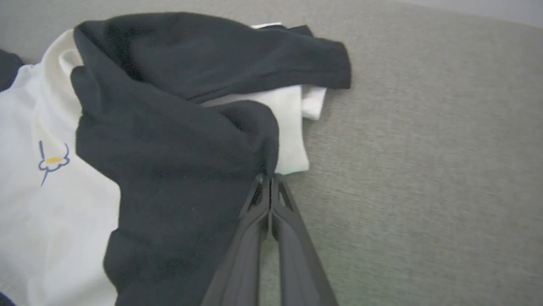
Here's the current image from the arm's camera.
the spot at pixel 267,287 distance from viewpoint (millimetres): 115
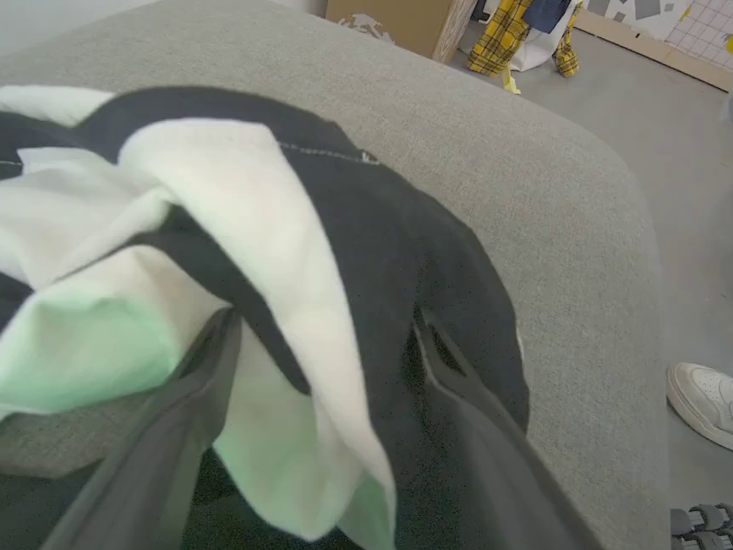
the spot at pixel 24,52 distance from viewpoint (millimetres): 267
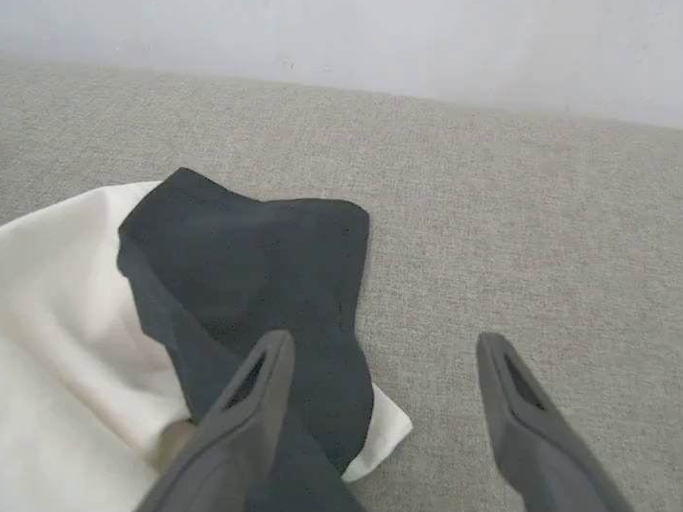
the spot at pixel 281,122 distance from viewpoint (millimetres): 316
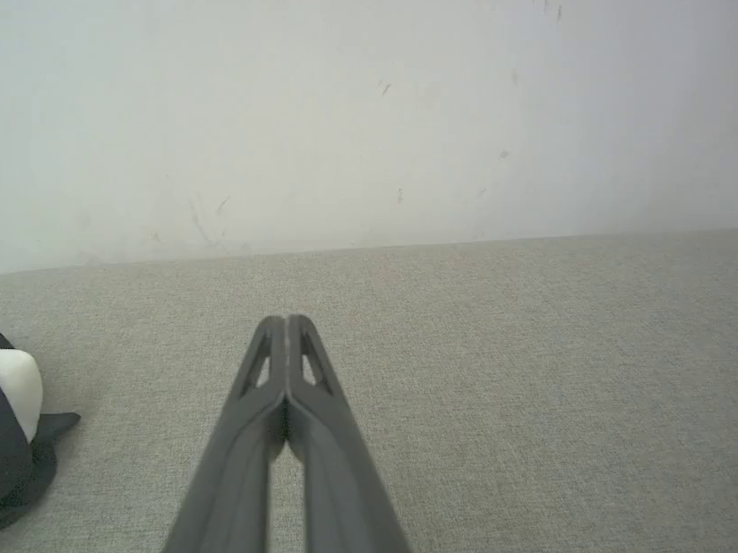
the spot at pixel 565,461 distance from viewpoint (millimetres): 248
